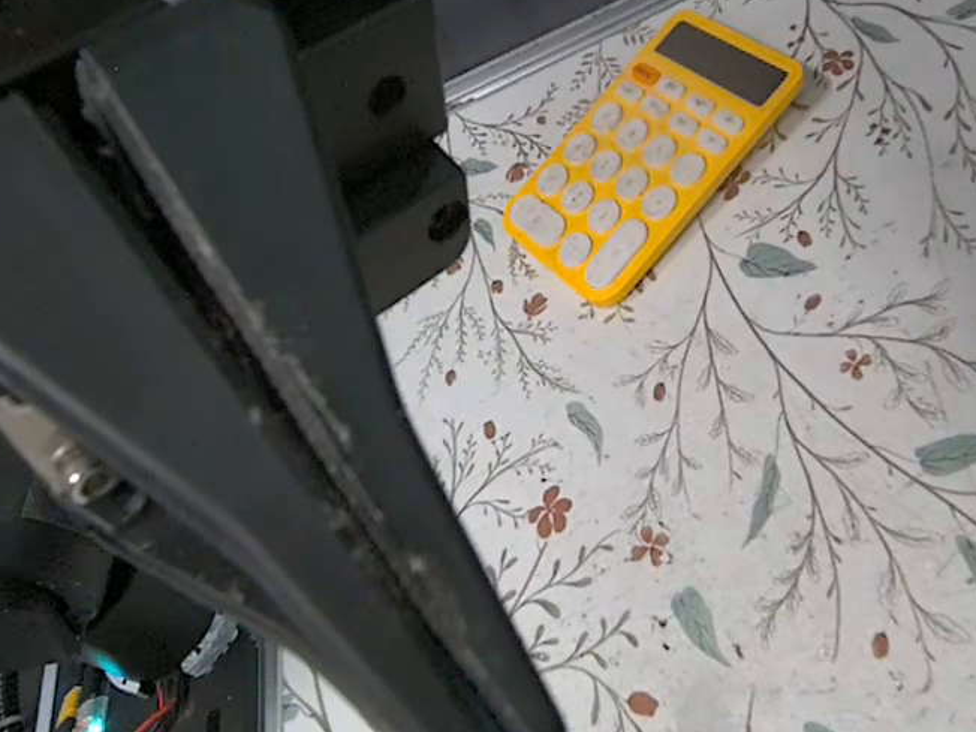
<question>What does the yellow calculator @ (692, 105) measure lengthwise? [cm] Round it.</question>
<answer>about 14cm</answer>
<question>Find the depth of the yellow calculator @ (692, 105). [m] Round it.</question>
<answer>about 0.47m</answer>
